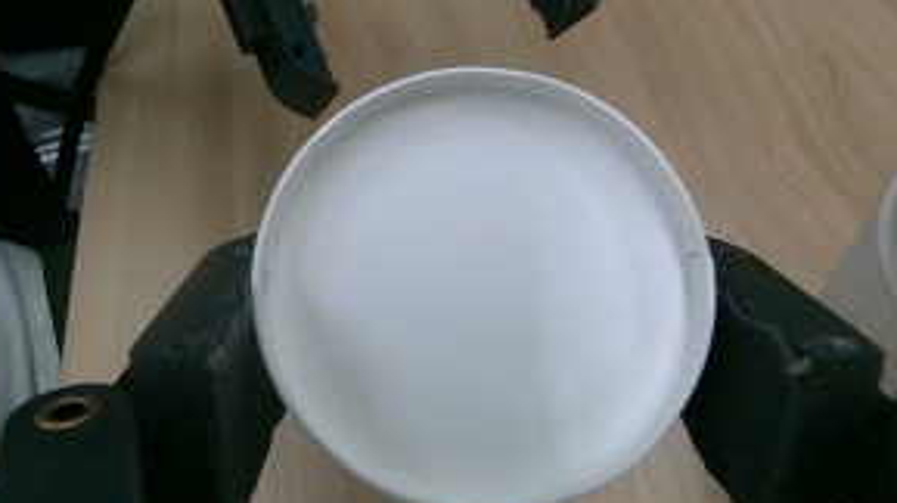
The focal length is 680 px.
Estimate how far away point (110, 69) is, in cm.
38.5
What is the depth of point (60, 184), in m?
0.43
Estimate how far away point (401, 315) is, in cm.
8.1
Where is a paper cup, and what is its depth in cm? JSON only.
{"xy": [485, 284], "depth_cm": 8.2}
